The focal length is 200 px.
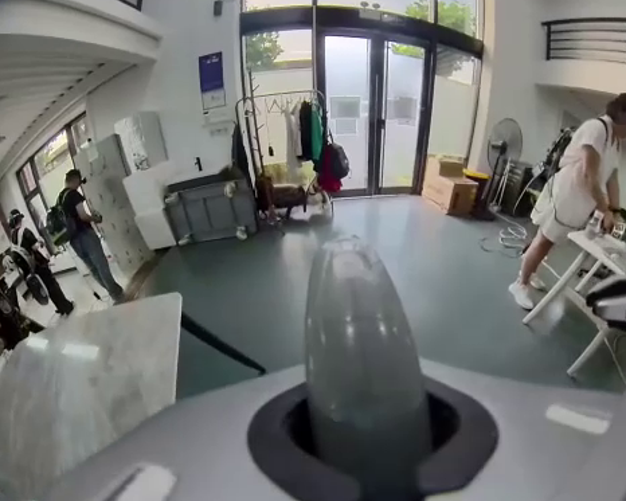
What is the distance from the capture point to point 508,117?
1866 millimetres

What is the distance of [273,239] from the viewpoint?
7.453 ft

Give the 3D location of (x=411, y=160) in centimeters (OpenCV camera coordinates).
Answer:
(145.0, -140.6, 271.3)

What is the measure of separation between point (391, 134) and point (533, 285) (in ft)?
8.422

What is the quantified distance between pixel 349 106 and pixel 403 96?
773 millimetres

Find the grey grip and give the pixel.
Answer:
(362, 347)

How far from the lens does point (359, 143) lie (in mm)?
2610

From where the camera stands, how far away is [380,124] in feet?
8.020

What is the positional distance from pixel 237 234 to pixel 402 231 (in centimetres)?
187.2

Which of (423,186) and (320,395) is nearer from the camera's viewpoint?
(320,395)

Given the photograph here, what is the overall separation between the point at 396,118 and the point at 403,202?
1216mm

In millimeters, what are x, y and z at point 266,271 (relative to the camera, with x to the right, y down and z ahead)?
(-412, 187, 1817)

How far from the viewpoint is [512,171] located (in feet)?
6.531

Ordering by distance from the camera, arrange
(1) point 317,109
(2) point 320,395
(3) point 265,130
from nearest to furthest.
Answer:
(2) point 320,395 → (1) point 317,109 → (3) point 265,130

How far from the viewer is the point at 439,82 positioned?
2.043m

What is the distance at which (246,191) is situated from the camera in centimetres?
226.3

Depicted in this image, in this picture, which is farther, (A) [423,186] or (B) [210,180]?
(A) [423,186]

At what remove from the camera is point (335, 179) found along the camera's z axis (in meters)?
2.464
